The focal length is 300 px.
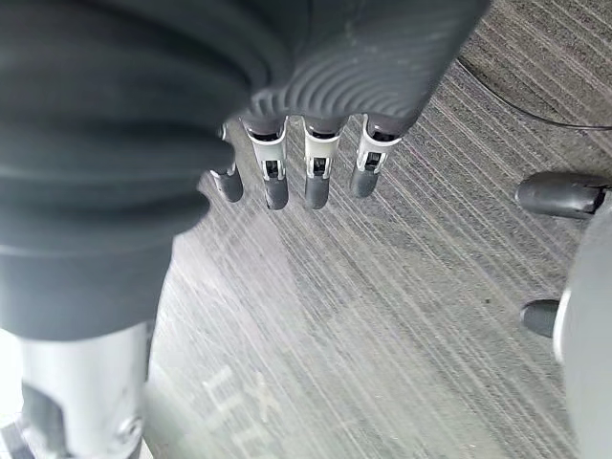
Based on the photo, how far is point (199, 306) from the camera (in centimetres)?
125.9

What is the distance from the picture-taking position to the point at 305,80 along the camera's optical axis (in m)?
0.078

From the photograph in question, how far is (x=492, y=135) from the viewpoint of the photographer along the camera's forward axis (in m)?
0.530

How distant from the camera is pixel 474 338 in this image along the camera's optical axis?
2.047 ft

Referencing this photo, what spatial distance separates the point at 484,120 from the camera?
53.1cm

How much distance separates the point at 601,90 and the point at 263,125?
0.598 metres

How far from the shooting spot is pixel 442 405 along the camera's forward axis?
0.698 metres

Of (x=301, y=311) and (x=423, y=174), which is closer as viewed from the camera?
(x=423, y=174)

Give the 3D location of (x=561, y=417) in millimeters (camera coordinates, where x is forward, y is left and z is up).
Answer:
(565, -512, -327)

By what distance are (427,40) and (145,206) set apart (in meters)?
0.070

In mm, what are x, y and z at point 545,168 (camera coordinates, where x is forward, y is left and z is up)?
(502, -422, 126)

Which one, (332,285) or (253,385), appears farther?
(253,385)

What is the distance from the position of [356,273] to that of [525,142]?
412mm

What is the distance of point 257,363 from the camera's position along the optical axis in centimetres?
109.9

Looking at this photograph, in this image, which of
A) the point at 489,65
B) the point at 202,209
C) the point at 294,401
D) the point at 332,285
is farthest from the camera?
the point at 294,401

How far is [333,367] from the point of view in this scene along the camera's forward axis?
87.0cm

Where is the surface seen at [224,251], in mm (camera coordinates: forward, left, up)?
(1061, 236, -22)

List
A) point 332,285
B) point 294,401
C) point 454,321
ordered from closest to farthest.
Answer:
point 454,321, point 332,285, point 294,401

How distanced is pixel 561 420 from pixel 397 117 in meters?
0.764

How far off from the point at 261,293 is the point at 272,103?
3.031 ft

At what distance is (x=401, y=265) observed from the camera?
2.222 feet

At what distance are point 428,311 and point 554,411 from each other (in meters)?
0.278

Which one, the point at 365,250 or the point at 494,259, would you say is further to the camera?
the point at 365,250
